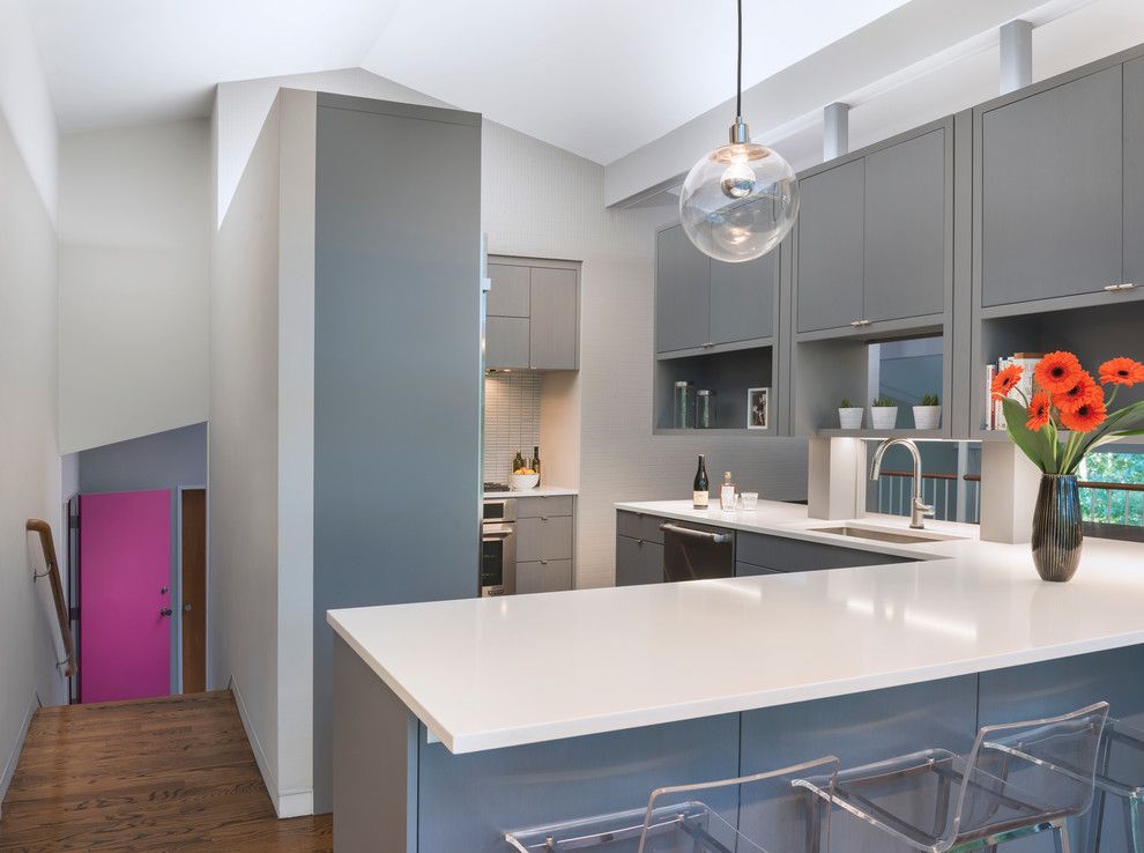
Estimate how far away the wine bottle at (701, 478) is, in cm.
469.5
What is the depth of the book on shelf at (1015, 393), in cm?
311.1
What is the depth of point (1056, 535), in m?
2.324
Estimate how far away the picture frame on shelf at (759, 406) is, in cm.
458.2
